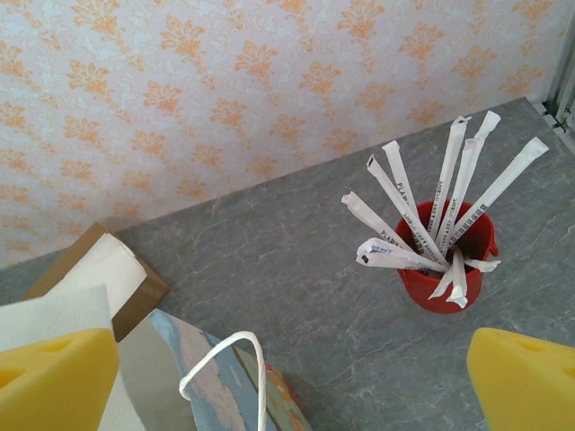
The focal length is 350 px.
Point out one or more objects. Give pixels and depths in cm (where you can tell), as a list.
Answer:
- white rope handle (224, 360)
- brown cardboard napkin box (99, 269): 63.3 cm
- grey stone-look table (297, 261): 53.7 cm

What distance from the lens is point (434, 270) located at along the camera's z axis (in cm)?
36.3

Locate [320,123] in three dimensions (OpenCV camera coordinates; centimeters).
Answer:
(4.7, -14.2, 56.1)

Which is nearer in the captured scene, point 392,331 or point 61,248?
point 392,331

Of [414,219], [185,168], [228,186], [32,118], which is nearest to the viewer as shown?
[414,219]

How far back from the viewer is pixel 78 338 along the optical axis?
0.269 feet

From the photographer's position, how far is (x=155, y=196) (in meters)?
0.660

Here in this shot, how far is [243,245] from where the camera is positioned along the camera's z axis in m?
0.588

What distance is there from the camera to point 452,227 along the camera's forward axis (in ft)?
1.234

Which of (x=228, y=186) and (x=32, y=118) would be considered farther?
(x=228, y=186)

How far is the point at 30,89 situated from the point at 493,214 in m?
0.647

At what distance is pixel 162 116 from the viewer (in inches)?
20.49

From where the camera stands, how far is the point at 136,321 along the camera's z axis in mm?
563

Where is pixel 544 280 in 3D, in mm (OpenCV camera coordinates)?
(299, 80, 411)

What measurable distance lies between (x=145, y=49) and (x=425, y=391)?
53.0cm

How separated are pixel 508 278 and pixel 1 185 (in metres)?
0.795

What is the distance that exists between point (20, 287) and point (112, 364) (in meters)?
0.833

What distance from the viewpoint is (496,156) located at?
1.695 ft
